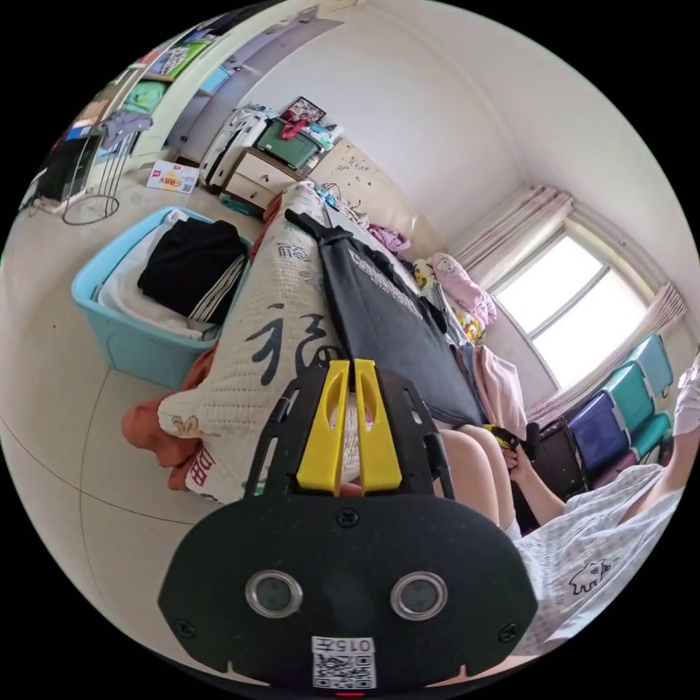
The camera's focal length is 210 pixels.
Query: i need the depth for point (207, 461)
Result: 19.1 centimeters
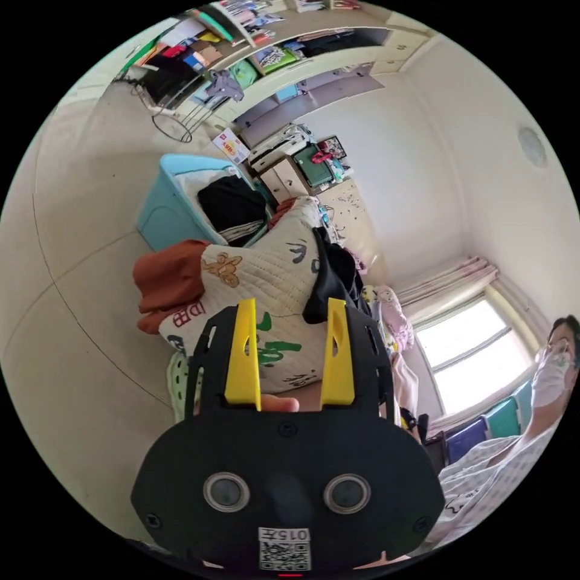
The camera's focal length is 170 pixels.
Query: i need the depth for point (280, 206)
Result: 151.7 centimeters
